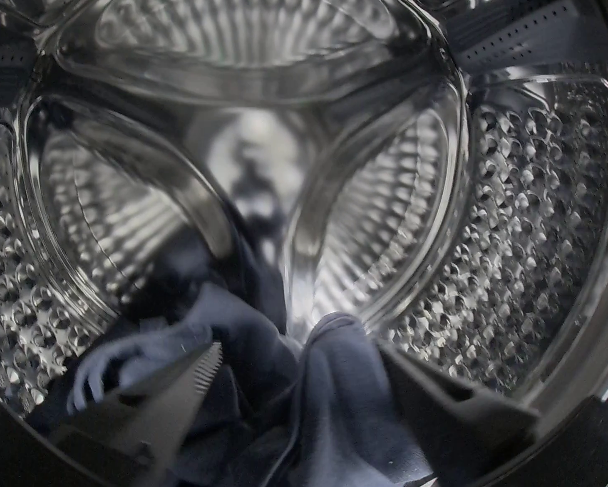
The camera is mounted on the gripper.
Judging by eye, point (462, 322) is 9.8 inches from the camera.
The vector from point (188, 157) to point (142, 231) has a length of 3.2 inches.
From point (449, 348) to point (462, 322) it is 1.5 inches.
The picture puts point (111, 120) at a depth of 5.2 inches.
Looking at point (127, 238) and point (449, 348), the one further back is point (449, 348).
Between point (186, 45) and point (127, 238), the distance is 7.2 inches.
